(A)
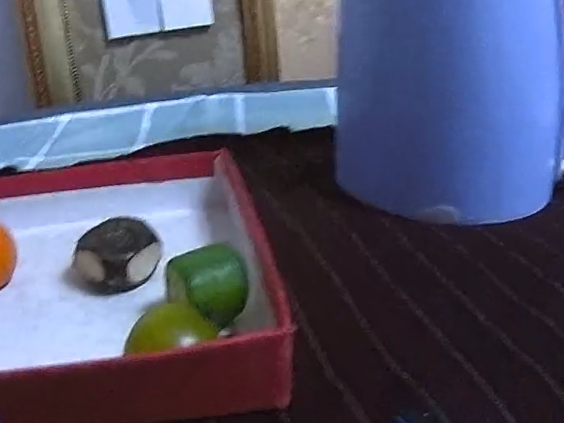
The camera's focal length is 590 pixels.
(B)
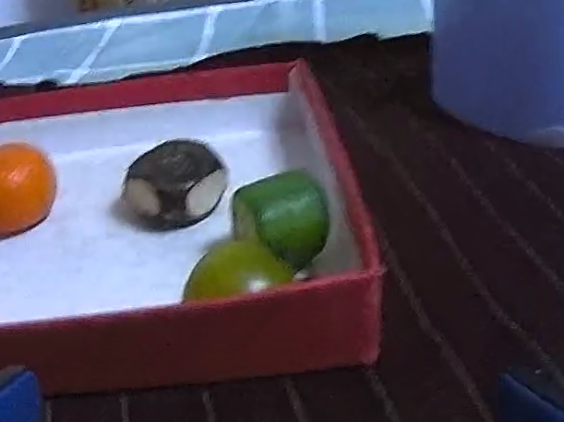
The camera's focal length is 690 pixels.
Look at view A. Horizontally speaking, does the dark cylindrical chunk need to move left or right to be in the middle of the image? Right
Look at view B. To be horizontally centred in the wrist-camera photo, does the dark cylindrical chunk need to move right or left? Right
